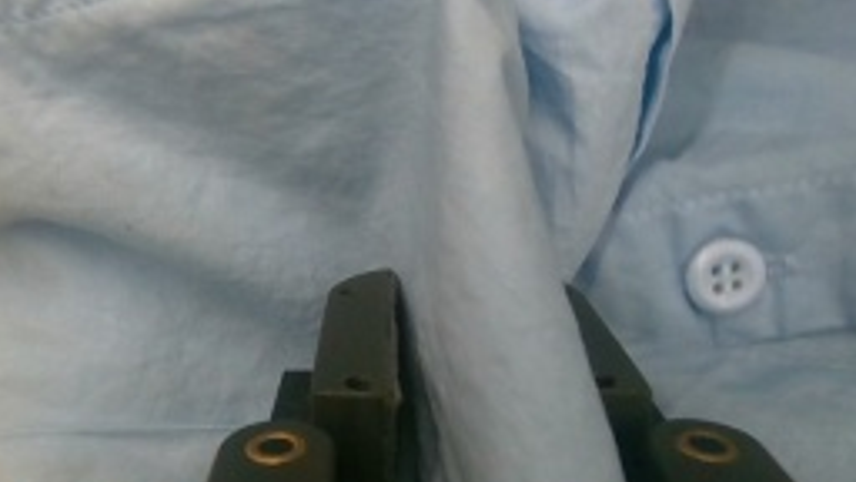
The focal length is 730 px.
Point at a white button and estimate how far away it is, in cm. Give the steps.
Location: (727, 272)
Edges: (687, 276), (764, 276)
Size in the image = 764 - 687 = 77 px
True size: about 1.1 cm
Distance = focal length * true size / size in the image = 730 * 1.1 / 77 = 10.4 cm
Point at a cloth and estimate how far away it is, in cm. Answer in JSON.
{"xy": [205, 98], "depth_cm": 11.4}
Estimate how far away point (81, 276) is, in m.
0.12
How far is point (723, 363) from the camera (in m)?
0.11
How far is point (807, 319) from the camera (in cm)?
10.6
